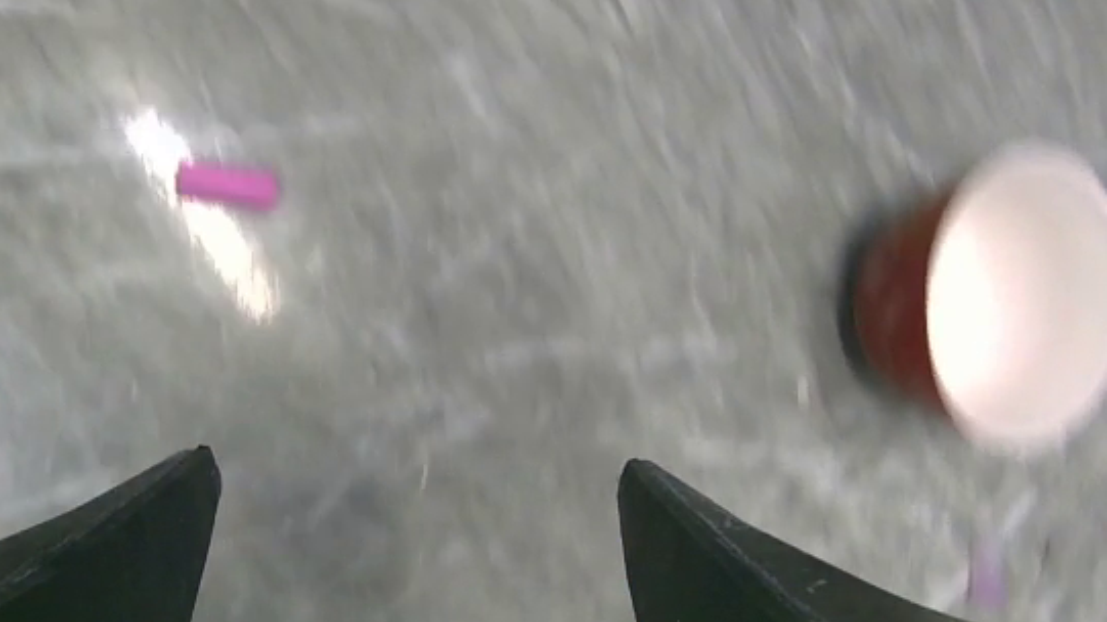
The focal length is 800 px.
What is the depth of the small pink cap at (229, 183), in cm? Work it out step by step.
Physical size ≈ 3.2 cm
Edge pixels: (176, 175), (279, 192)
Size in pixels = √((279 - 176)² + (192 - 175)²) = 104 px
Depth = focal length × physical size / size in pixels = 800 × 3.2 / 104 = 24.6 cm
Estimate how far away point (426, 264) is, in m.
0.287
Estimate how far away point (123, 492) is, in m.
0.120
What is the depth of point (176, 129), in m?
0.253
